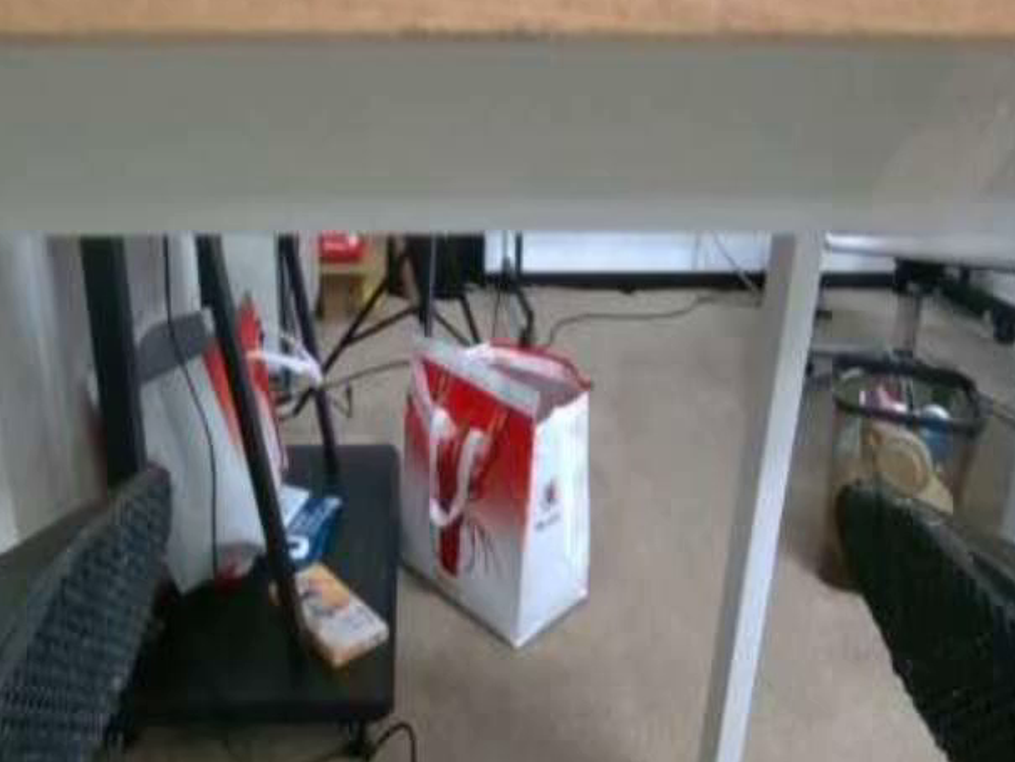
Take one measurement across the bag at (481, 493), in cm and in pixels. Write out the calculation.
Physical size ≈ 32.2 cm
Opposite edges: (401, 493), (588, 493)
Size in pixels = 588 - 401 = 187 px
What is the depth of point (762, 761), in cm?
110.9
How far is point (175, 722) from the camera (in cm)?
108.1
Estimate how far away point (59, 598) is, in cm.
8.7
